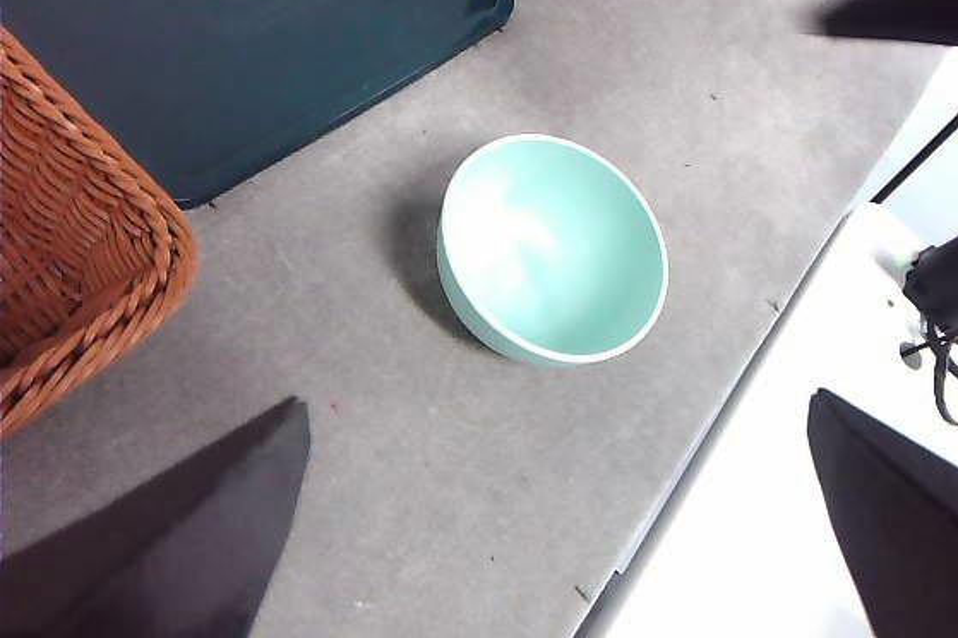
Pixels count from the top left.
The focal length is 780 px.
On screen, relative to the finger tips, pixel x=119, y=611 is lower.
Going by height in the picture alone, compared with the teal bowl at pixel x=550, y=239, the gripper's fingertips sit lower.
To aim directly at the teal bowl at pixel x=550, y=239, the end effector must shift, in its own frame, down.
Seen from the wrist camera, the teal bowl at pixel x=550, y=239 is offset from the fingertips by 0.7 cm left.
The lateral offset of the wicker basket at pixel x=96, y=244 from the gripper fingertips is 18.0 cm left.
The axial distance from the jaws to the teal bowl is 30.2 cm.
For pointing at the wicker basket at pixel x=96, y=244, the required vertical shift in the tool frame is down.
